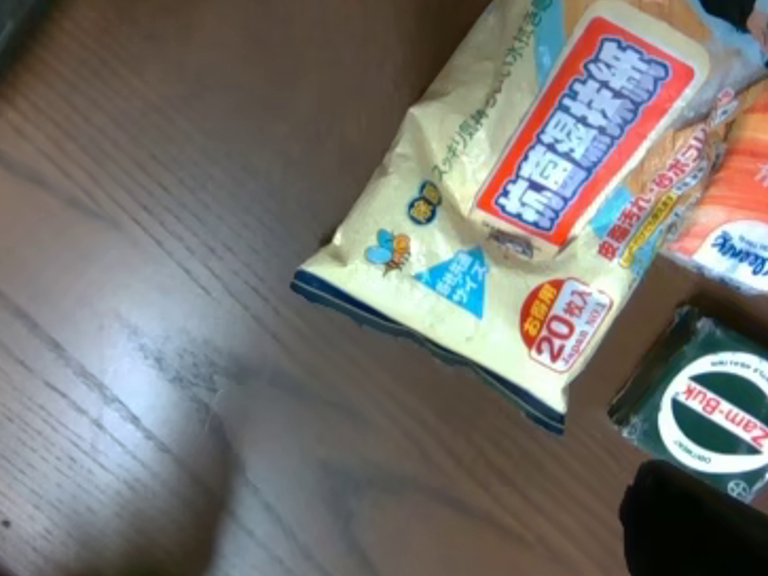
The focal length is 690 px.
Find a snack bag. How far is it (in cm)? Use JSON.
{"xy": [656, 7], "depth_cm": 23.9}
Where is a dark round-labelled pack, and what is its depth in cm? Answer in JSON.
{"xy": [718, 407], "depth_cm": 28.8}
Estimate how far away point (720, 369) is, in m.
0.286
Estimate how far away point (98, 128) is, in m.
0.317
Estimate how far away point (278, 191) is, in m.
0.315
